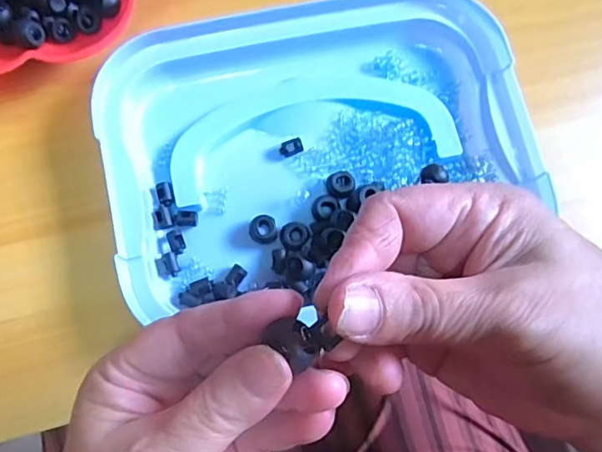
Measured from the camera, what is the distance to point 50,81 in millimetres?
357

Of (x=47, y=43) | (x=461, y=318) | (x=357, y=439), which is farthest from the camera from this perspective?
(x=357, y=439)

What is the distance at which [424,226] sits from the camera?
181 millimetres

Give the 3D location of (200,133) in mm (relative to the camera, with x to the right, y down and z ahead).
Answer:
(-68, -61, 345)

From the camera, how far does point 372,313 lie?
15.5 cm

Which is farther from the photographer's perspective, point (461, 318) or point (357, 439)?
point (357, 439)

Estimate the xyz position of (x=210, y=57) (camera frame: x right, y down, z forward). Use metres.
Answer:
(-0.061, -0.111, 0.352)

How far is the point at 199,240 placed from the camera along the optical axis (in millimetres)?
326

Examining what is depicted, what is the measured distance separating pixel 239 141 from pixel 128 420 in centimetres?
21.6

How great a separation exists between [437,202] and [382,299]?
45 mm

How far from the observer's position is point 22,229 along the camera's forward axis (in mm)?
326

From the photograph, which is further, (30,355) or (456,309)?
(30,355)

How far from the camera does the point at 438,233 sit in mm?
182

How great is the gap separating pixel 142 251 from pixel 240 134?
0.103m

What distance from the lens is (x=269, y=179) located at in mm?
344

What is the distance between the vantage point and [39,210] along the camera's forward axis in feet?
1.081

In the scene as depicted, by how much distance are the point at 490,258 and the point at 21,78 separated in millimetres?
335

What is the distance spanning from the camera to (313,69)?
36.7cm

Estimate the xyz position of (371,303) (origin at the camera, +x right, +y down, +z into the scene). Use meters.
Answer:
(0.020, 0.023, 0.156)

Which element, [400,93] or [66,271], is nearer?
[66,271]

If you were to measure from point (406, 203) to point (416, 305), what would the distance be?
1.56 inches

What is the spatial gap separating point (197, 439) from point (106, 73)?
0.247 metres

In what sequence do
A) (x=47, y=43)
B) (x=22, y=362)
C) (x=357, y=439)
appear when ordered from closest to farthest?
(x=22, y=362), (x=47, y=43), (x=357, y=439)
